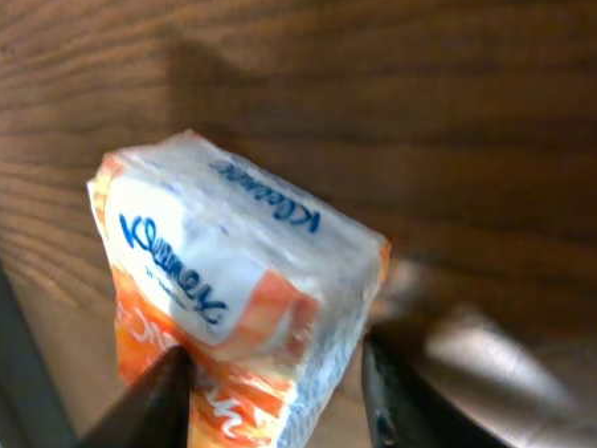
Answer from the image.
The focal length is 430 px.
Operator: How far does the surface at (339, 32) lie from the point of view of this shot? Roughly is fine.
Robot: 7 cm.
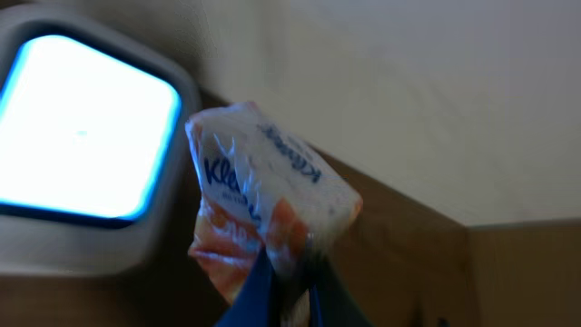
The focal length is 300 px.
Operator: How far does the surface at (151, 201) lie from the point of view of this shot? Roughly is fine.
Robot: 15 cm.
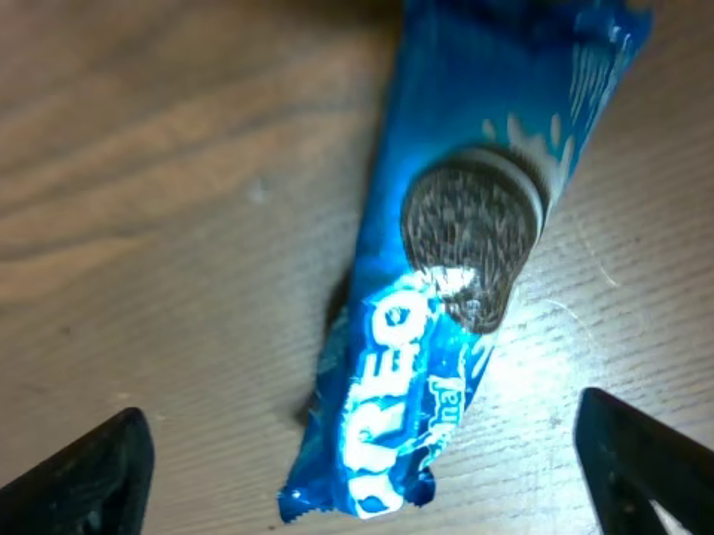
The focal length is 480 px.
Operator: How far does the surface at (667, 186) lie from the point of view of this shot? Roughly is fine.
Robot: 14 cm.
